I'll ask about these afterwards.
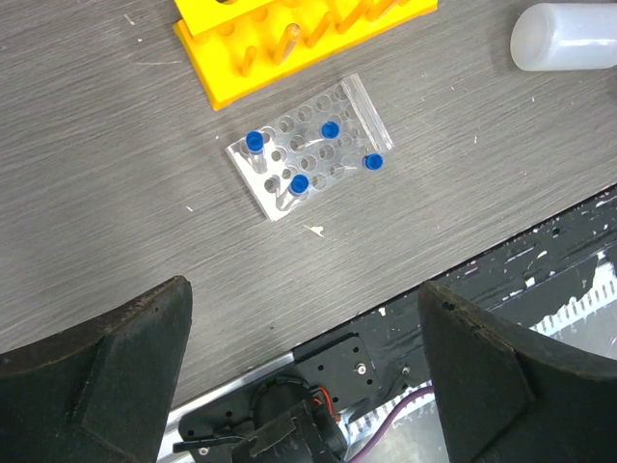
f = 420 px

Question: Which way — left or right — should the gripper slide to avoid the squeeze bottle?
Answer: left

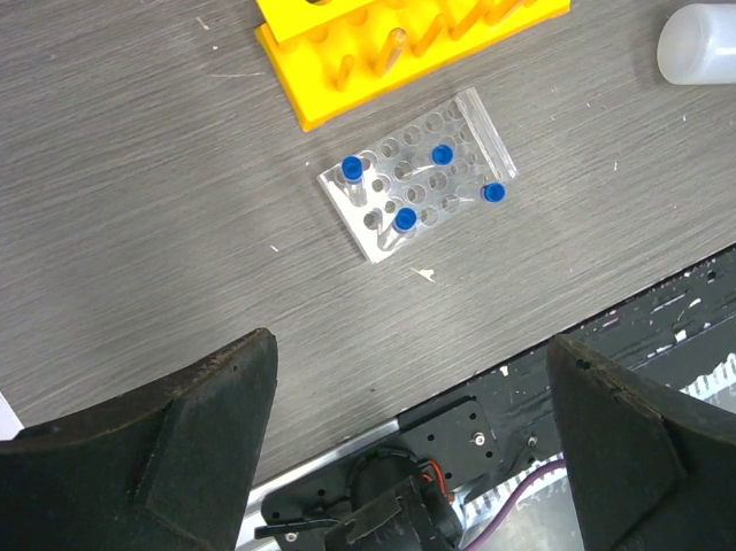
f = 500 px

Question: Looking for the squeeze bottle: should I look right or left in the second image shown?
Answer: right

